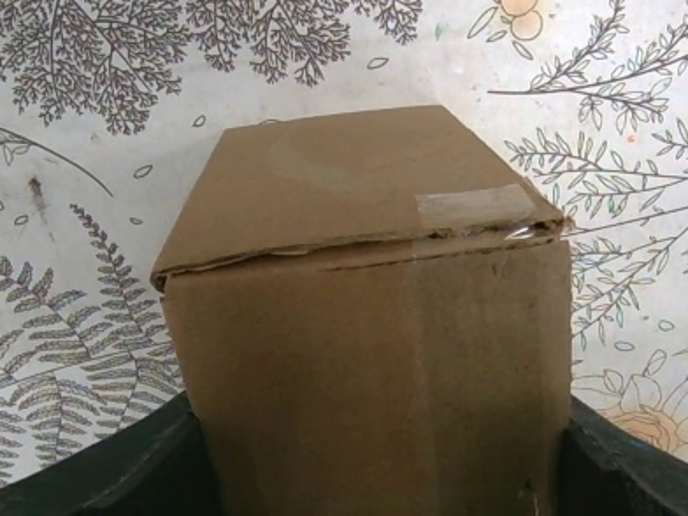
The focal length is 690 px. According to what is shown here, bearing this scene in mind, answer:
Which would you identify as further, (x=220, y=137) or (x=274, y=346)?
(x=220, y=137)

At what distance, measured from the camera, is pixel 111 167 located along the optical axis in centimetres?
19.5

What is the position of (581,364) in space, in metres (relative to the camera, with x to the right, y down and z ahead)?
(0.081, 0.036, 0.227)

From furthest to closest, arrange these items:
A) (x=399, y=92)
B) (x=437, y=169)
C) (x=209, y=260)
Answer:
(x=399, y=92) → (x=437, y=169) → (x=209, y=260)

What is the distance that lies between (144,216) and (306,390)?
0.110m

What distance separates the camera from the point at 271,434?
0.111 meters

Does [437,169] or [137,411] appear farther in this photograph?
[137,411]

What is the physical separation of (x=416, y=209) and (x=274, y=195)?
2.9cm

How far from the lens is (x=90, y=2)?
17.9cm

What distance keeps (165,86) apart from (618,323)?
15.7 centimetres

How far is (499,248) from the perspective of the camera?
100mm

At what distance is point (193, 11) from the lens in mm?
181

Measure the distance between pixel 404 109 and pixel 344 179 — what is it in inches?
2.54

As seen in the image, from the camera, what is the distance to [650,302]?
220 millimetres

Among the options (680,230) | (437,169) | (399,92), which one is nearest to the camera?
(437,169)

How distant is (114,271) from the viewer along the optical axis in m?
0.206

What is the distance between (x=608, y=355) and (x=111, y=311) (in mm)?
161

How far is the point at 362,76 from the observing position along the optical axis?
7.43 inches

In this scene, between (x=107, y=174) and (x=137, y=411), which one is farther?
(x=137, y=411)

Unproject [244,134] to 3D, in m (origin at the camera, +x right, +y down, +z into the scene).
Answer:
(-0.025, -0.032, 0.183)

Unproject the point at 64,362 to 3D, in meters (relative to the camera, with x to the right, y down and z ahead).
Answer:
(-0.086, 0.032, 0.216)

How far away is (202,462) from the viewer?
11.2cm

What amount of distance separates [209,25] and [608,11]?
0.347 feet
